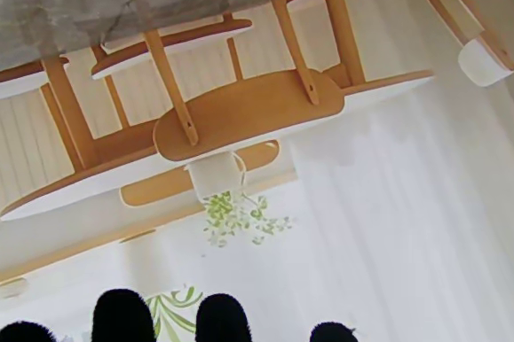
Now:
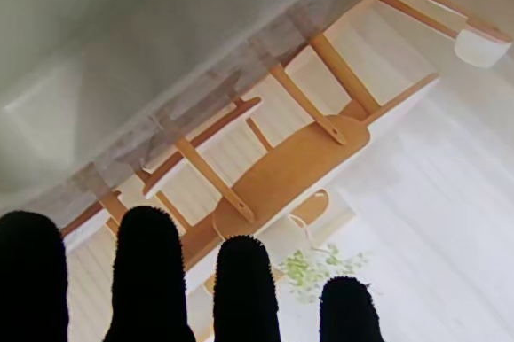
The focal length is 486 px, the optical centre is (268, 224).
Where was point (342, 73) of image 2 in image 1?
[342, 32]
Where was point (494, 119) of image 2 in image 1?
[465, 138]
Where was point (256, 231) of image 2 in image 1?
[193, 156]
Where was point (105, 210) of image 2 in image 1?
[44, 73]
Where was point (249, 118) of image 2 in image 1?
[231, 38]
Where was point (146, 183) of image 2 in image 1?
[98, 62]
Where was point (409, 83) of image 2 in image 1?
[402, 70]
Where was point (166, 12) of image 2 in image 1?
out of view
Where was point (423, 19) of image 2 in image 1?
[441, 12]
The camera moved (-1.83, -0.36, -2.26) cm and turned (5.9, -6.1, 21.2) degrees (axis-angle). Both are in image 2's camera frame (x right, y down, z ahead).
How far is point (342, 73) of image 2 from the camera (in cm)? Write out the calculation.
Match in image 1: (342, 32)
Lens distortion: small
Corrected for the turn = (342, 32) rotated by (-5.9, 6.1, -21.2) degrees = (327, 62)
Shift in x = 327 - 342 = -15 px
Pixels from centre = 327 - 268 = 59 px
Depth = (focal length * move right - pixels from centre * move ahead) / shift = (486 * (-1.83) - 59 * (-2.26)) / (-15) = (-889.38 - (-133.34)) / (-15) = -756.04 / (-15) = 50.4 cm
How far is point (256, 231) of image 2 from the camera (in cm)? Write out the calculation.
Match in image 1: (193, 156)
Lens distortion: small
Corrected for the turn = (193, 156) rotated by (-5.9, 6.1, -21.2) degrees = (235, 228)
Shift in x = 235 - 256 = -21 px
Pixels from centre = 235 - 268 = -33 px
Depth = (focal length * move right - pixels from centre * move ahead) / shift = (486 * (-1.83) - (-33) * (-2.26)) / (-21) = (-889.38 - 74.58) / (-21) = -963.96 / (-21) = 45.9 cm
